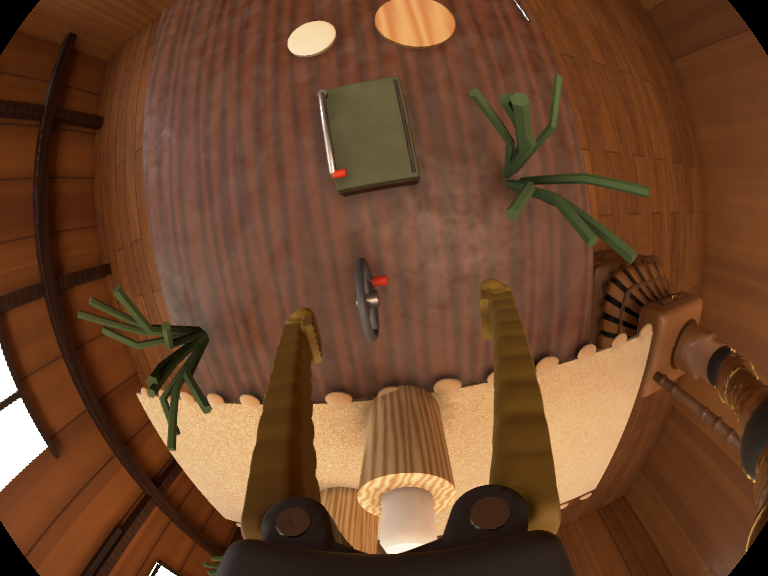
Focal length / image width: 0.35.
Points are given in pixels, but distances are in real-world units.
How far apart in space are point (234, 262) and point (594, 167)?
5.563 feet

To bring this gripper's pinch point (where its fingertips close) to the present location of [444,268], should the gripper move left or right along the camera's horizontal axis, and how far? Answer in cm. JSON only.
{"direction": "right", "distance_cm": 9.5}

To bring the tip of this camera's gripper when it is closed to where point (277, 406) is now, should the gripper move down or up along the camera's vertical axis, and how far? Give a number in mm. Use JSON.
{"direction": "down", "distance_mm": 27}

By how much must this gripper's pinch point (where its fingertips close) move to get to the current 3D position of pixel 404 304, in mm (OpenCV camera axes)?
(25, 6, 257)

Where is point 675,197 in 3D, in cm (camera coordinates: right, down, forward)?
(209.2, -64.9, 103.8)

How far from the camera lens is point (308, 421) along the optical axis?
11.1 cm

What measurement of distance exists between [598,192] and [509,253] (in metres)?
1.250

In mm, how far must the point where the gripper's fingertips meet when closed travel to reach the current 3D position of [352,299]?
268

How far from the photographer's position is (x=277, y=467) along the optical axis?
67 millimetres

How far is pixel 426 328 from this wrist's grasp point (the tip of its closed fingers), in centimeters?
28.0

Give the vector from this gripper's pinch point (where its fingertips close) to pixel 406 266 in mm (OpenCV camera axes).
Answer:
(27, -61, 240)

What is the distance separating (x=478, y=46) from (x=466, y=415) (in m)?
0.776

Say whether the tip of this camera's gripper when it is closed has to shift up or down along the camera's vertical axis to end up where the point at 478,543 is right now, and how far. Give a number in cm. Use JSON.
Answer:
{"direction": "down", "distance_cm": 2.8}

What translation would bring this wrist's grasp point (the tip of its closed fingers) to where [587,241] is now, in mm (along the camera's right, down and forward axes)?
(220, -77, 13)

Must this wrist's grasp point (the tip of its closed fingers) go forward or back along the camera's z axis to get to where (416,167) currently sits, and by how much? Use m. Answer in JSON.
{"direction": "forward", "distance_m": 0.135}

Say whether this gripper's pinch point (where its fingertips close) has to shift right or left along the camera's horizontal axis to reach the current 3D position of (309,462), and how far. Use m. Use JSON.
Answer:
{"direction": "left", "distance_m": 0.041}

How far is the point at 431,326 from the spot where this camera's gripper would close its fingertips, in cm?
28.0

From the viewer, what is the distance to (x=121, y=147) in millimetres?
1118

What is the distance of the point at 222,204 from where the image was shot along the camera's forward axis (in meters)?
0.457

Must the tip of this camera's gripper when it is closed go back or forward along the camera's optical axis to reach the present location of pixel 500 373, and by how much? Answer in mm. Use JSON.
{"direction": "back", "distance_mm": 132}
